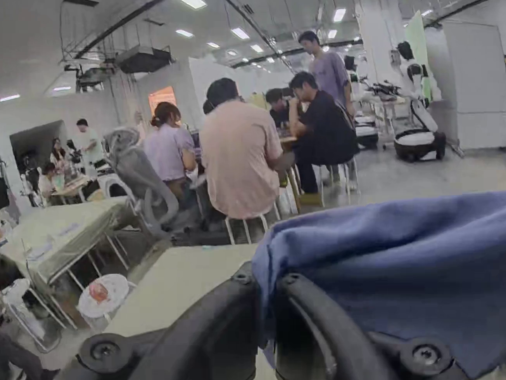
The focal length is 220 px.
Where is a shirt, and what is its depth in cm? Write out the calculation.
Position in the image: (239, 137)
Edge pixels: (232, 100), (253, 216)
Apparent size = √((253 - 232)² + (216 - 100)²) = 118 px
Real size ≈ 68.2 cm
Depth = focal length × real size / apparent size = 220 × 68.2 / 118 = 127.2 cm
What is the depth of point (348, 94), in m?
1.954
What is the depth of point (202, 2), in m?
3.457
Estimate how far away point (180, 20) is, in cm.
586.1
